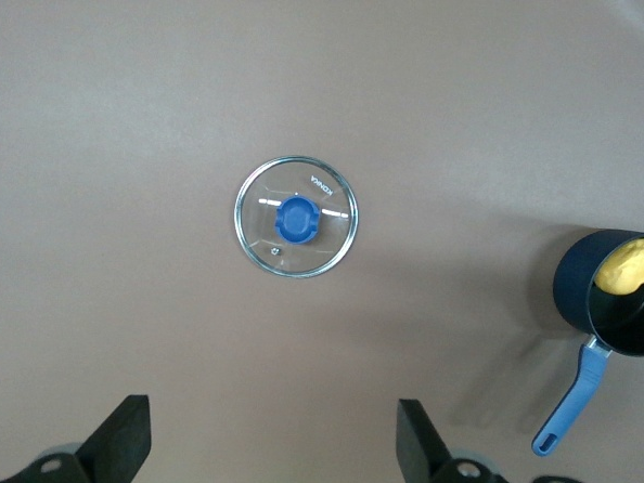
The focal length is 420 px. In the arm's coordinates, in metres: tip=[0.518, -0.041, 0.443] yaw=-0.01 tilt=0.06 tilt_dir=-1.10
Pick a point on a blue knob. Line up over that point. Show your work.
Blue knob: at (298, 213)
Where the gripper would land: (284, 264)
Gap right in the picture ≈ 0.020 m
Gap up in the picture ≈ 0.073 m
Picture right, in the arm's axes = (cos(yaw), sin(yaw)) = (cos(-0.01), sin(-0.01)) = (1.000, -0.010)
Picture up, in the arm's axes = (-sin(yaw), cos(yaw)) = (0.010, 1.000)
Move = gap right * picture right + gap up * picture up = 0.020 * (1.000, -0.010) + 0.073 * (0.010, 1.000) = (0.021, 0.073) m
Target = tip + move = (0.518, -0.041) + (0.021, 0.073) = (0.539, 0.032) m
Distance to move = sqrt(0.021^2 + 0.073^2) = 0.076 m
Lined up to begin with (within 0.02 m)? 0.076 >= 0.02, so no
